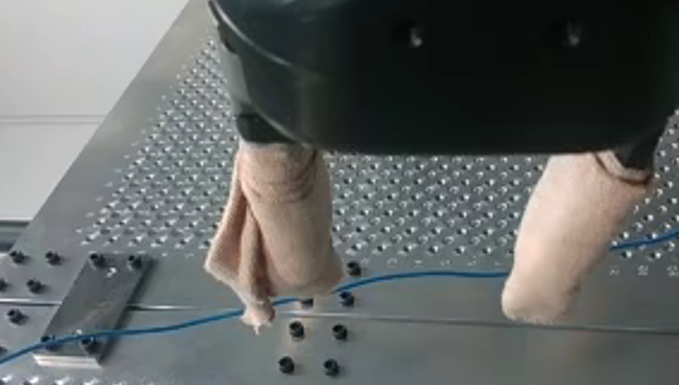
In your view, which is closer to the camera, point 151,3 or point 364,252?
point 364,252

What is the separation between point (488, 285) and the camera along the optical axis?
50.7 centimetres

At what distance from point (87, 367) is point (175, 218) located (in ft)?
0.494

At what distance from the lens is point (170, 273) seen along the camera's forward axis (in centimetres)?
56.1

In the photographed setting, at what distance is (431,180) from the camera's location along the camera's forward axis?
1.993 feet

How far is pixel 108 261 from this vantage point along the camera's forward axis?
1.888 ft

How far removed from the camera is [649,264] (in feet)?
1.649

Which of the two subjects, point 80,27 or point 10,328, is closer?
point 10,328

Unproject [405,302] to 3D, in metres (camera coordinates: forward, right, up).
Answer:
(0.506, 0.046, -0.077)

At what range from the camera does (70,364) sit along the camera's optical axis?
506mm

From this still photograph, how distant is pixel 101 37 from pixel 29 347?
1454mm

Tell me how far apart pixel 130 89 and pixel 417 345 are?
45.6cm

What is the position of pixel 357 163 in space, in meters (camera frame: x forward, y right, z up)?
(0.639, 0.016, 0.025)

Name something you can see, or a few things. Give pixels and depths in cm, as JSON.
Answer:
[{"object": "small flat metal plate", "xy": [92, 309], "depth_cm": 53.8}]

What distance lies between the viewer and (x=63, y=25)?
1.835 metres

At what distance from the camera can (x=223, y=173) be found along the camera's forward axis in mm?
653

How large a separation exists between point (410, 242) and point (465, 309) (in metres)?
0.080

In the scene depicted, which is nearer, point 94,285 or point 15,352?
point 15,352
